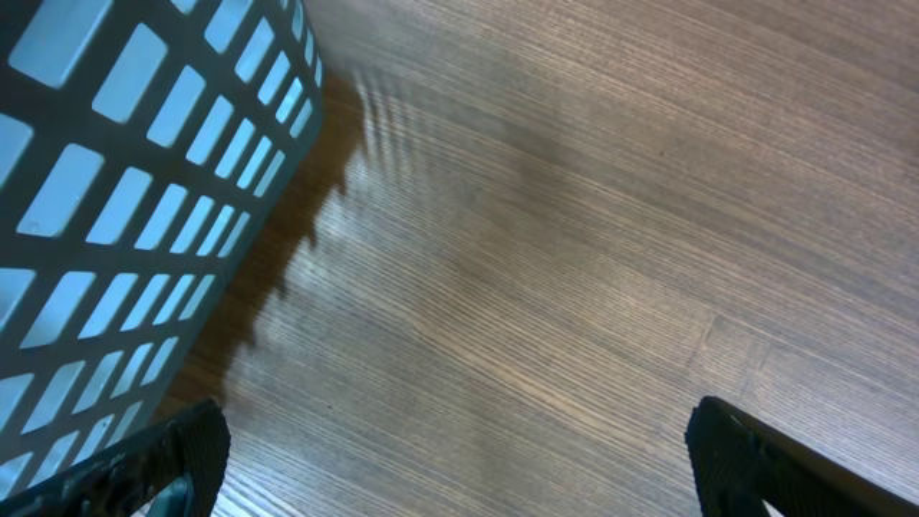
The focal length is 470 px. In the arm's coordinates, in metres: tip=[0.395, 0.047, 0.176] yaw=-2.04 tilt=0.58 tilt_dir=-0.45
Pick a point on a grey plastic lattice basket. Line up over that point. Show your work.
Grey plastic lattice basket: pixel (161, 101)
Going straight down, the gripper lands at: (463, 356)
Offset right in the picture: about -0.092 m
Offset up in the picture: about 0.087 m
Picture right, in the arm's axes = (cos(yaw), sin(yaw)) = (cos(-2.04), sin(-2.04)) = (-0.452, -0.892)
Picture up, in the arm's axes = (-sin(yaw), cos(yaw)) = (0.892, -0.452)
Move = offset right * picture right + offset up * picture up = -0.092 * (-0.452, -0.892) + 0.087 * (0.892, -0.452) = (0.119, 0.043) m
Goal = tip + move = (0.395, 0.047) + (0.119, 0.043) = (0.514, 0.090) m
Length of the move = sqrt(0.119^2 + 0.043^2) = 0.127 m
Already lined up (within 0.02 m)? 0.127 >= 0.02, so no
